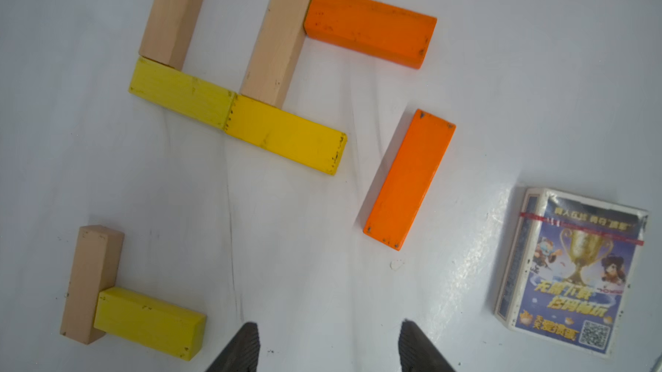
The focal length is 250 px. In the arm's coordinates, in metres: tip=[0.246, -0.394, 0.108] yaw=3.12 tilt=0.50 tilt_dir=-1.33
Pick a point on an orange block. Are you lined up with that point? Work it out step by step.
Orange block: pixel (420, 153)
Going straight down, the gripper lands at: (348, 268)
Offset right in the picture ~ 0.050 m
Offset up in the picture ~ 0.078 m
Picture right, in the arm's axes = (cos(yaw), sin(yaw)) = (cos(3.12), sin(3.12)) = (-1.000, 0.022)
Picture up, in the arm's axes = (-sin(yaw), cos(yaw)) = (-0.022, -1.000)
Move = offset right * picture right + offset up * picture up = 0.050 * (-1.000, 0.022) + 0.078 * (-0.022, -1.000) = (-0.052, -0.077) m
Target = tip + move = (0.246, -0.394) + (-0.052, -0.077) = (0.194, -0.471) m
Distance to move = sqrt((-0.052)**2 + (-0.077)**2) = 0.093 m
Lined up (within 0.02 m)? 0.093 >= 0.02, so no
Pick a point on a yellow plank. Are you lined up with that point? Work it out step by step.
Yellow plank: pixel (165, 327)
Going straight down, the gripper lands at: (348, 268)
Offset right in the picture ~ -0.144 m
Offset up in the picture ~ -0.045 m
Picture right, in the arm's axes = (cos(yaw), sin(yaw)) = (cos(3.12), sin(3.12)) = (-1.000, 0.022)
Picture up, in the arm's axes = (-sin(yaw), cos(yaw)) = (-0.022, -1.000)
Move = offset right * picture right + offset up * picture up = -0.144 * (-1.000, 0.022) + (-0.045) * (-0.022, -1.000) = (0.145, 0.042) m
Target = tip + move = (0.246, -0.394) + (0.145, 0.042) = (0.391, -0.352) m
Distance to move = sqrt(0.145**2 + 0.042**2) = 0.151 m
Lined up (within 0.02 m)? 0.151 >= 0.02, so no
